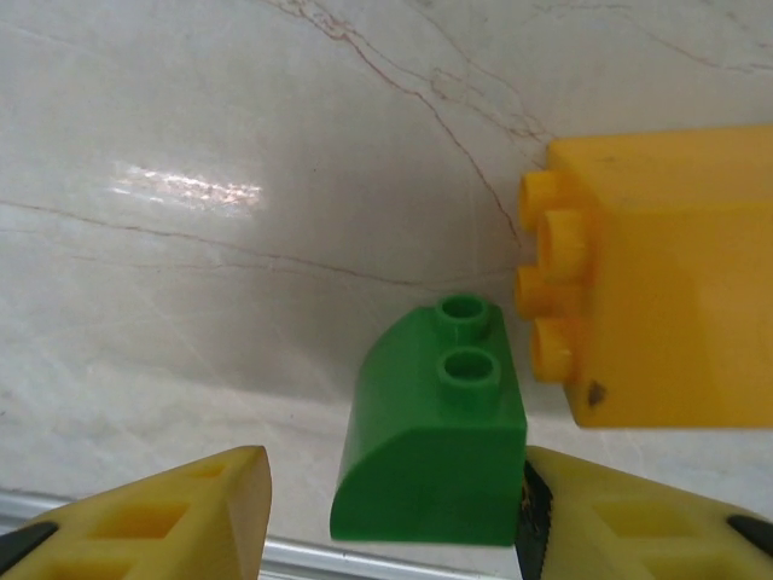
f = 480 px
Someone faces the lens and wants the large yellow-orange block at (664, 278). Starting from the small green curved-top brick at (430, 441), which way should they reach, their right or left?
Left
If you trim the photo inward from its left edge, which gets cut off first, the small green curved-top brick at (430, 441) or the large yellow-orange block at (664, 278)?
The small green curved-top brick
